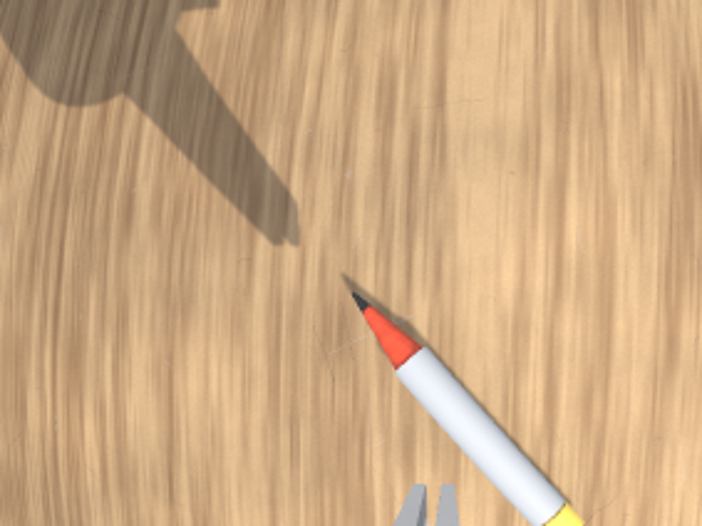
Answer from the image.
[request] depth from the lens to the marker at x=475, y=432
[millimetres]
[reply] 197 mm
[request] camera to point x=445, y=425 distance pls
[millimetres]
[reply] 202 mm
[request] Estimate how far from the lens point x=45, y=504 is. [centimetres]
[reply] 26 cm
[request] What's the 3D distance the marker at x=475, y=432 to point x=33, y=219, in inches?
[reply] 8 in
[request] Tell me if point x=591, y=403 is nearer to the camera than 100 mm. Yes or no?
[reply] no
